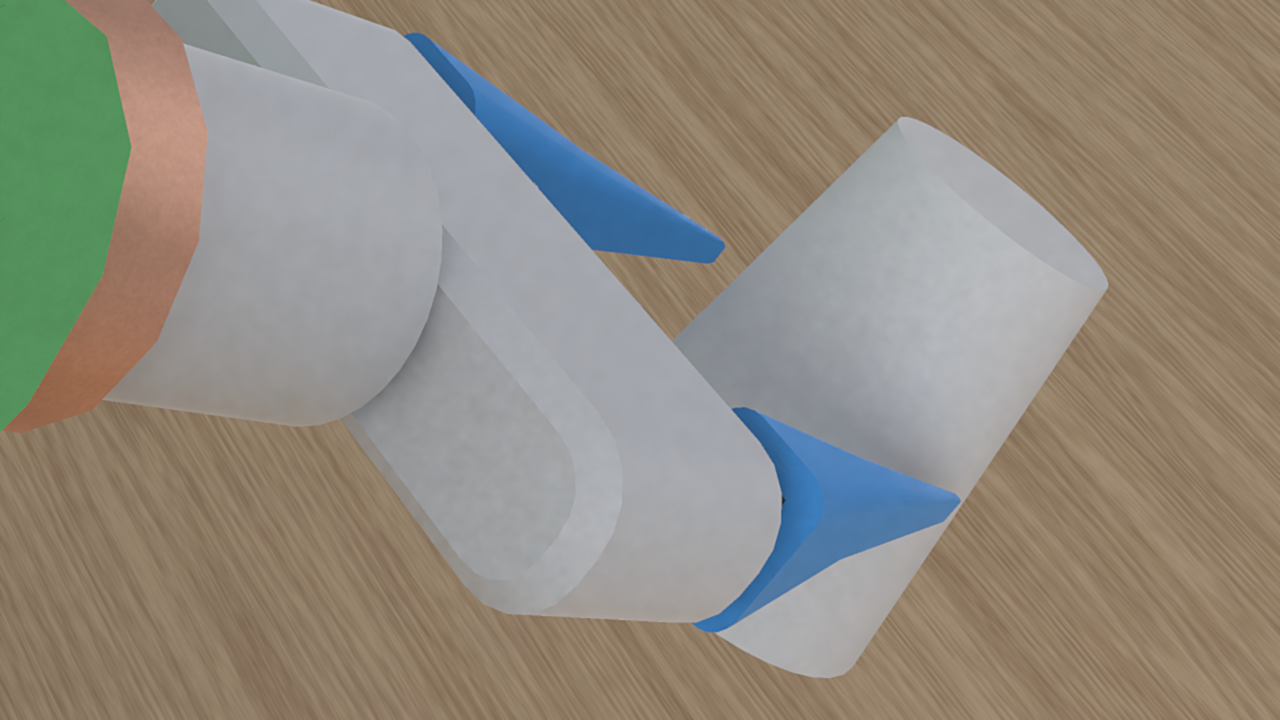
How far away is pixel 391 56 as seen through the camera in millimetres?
433

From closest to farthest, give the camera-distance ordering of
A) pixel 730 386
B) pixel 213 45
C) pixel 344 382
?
pixel 344 382, pixel 213 45, pixel 730 386

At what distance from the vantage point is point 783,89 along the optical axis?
2345mm

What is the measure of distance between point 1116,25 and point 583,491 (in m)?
2.282

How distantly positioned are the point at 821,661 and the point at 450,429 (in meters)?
0.173

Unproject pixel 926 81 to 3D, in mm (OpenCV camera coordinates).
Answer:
(292, -284, 2399)

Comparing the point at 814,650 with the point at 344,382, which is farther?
the point at 814,650

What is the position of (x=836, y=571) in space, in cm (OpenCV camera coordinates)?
(4.2, 4.5, 50.1)

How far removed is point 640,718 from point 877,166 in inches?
50.41

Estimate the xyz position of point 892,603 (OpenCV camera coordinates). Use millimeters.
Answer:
(56, 54, 524)

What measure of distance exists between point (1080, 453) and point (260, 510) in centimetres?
70.9

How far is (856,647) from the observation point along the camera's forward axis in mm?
523

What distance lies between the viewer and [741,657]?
70.84 inches

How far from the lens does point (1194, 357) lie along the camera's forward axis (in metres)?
2.156

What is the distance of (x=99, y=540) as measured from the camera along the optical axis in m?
1.771

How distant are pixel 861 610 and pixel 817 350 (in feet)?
0.201

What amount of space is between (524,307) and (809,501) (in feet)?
0.205

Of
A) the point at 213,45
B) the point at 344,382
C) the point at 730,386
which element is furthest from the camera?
the point at 730,386

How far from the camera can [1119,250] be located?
7.388 feet

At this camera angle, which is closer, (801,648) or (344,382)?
(344,382)

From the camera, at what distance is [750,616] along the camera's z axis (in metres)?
0.501

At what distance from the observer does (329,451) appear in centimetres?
187.9
